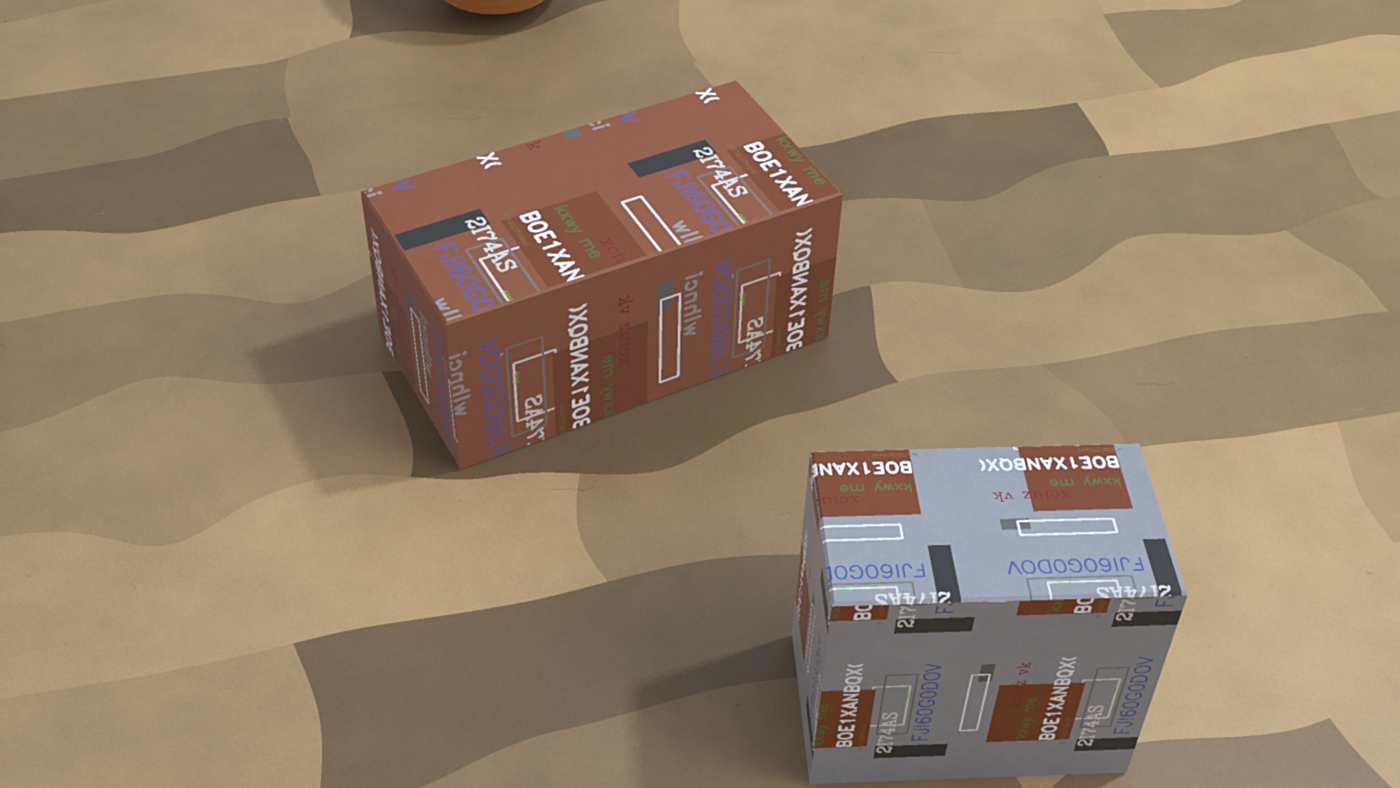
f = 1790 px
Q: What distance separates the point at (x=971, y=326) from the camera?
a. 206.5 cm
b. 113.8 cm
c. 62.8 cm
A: c. 62.8 cm
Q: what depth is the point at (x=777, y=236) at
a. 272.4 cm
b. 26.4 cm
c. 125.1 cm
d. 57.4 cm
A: d. 57.4 cm
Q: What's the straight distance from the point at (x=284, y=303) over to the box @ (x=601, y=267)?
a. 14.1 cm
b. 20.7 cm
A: a. 14.1 cm
